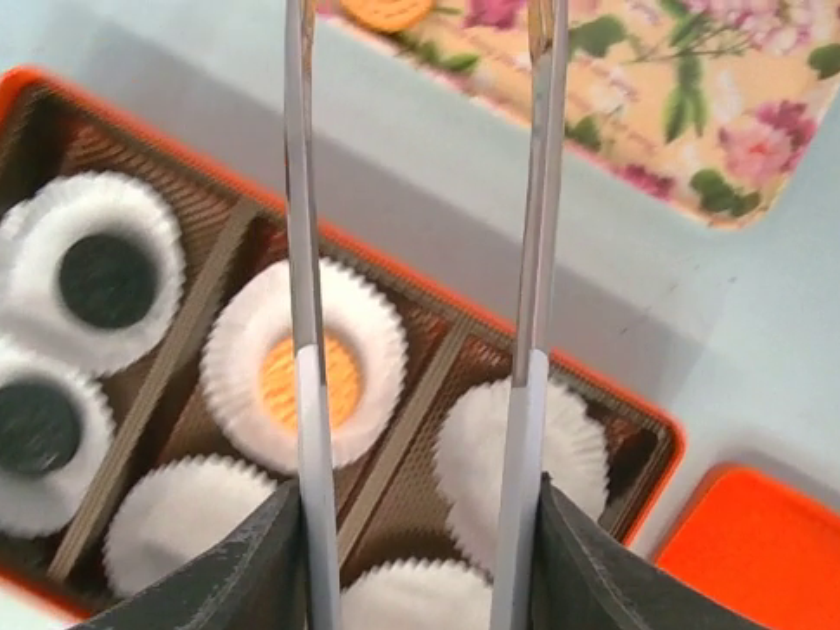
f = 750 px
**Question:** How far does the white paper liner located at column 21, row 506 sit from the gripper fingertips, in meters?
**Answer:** approx. 0.279 meters

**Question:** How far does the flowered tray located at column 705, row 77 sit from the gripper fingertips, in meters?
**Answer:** approx. 0.296 meters

